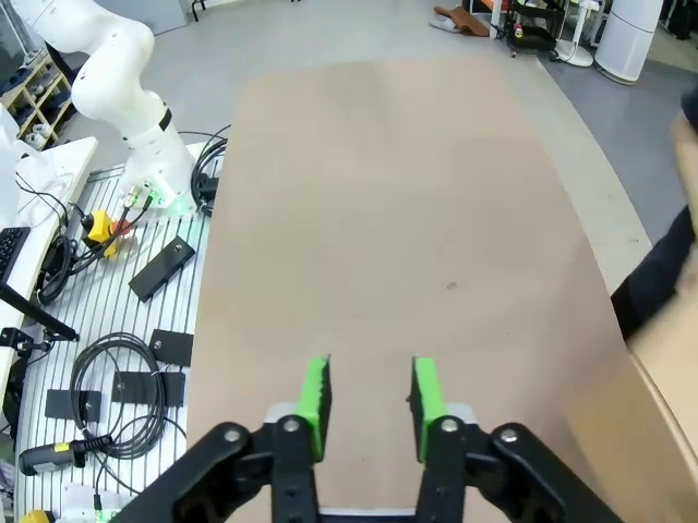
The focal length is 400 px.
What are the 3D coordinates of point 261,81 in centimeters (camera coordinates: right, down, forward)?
(-20.4, -43.6, 80.7)

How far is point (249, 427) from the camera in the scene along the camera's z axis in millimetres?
436

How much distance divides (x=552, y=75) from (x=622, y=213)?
1.234m

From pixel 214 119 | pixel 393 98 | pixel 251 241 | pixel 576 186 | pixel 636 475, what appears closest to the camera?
pixel 636 475

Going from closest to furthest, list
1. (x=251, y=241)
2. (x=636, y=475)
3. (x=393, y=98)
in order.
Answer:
(x=636, y=475), (x=251, y=241), (x=393, y=98)

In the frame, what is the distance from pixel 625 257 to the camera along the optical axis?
1488 millimetres

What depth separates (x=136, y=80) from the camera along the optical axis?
1.913ft

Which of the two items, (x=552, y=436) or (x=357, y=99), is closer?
(x=552, y=436)

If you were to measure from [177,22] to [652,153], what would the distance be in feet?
13.700

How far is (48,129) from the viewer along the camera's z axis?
85.69 inches

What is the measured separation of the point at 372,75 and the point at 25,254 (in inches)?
36.83

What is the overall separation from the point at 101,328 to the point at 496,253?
2.453ft

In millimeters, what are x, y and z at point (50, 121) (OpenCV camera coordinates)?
(-2353, -1175, 2246)

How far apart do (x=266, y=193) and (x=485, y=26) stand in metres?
2.881

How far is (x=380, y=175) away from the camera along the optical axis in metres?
0.622

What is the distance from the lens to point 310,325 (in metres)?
0.498

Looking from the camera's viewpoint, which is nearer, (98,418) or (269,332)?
(269,332)

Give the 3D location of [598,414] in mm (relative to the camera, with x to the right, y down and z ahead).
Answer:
(317, 184, 403)

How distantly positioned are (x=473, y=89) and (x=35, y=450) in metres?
1.152

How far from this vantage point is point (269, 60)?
8.113 feet

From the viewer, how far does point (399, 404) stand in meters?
0.440

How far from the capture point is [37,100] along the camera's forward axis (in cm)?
205.6

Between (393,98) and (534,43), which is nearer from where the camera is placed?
(393,98)
